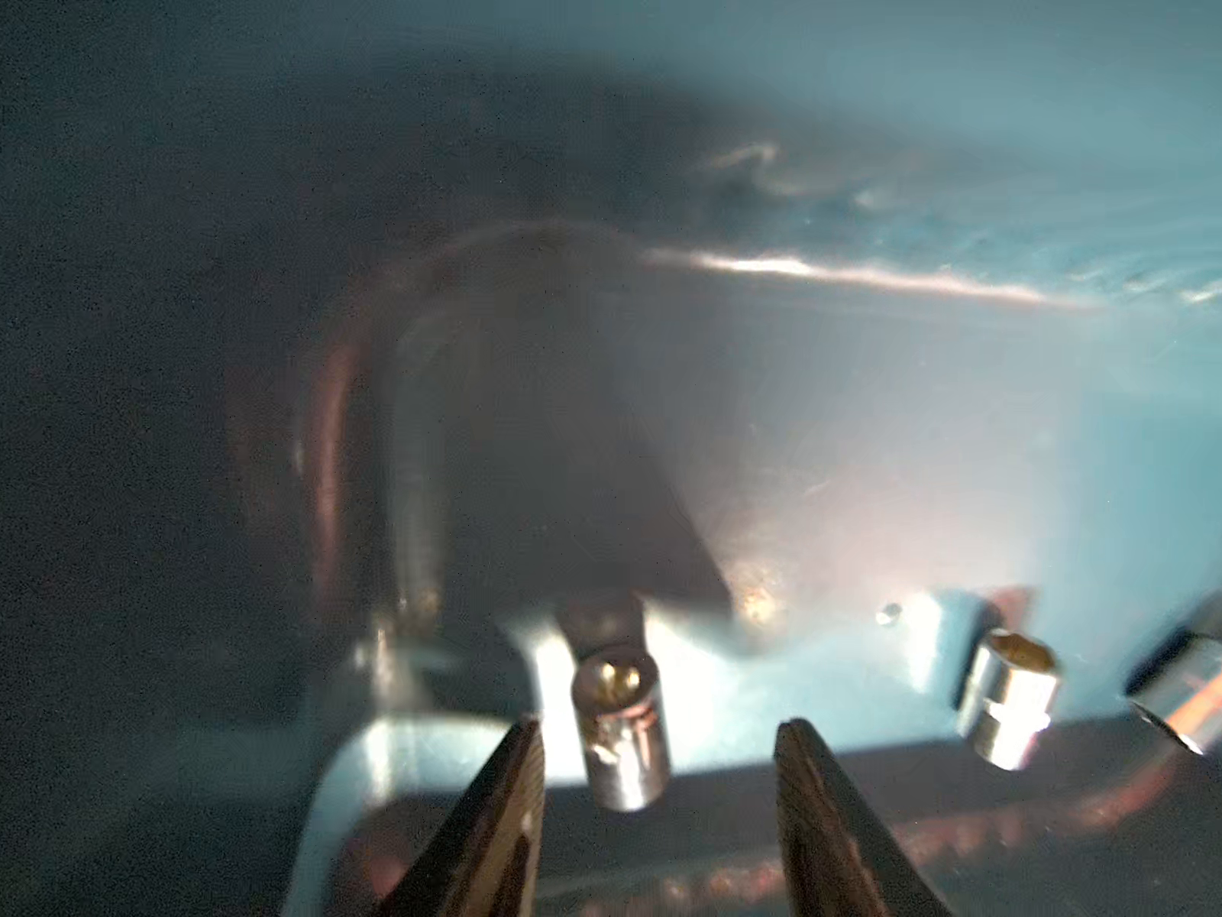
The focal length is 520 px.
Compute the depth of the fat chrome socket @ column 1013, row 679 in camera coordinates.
11.3 cm.

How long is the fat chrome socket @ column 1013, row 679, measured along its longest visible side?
2.9 cm.

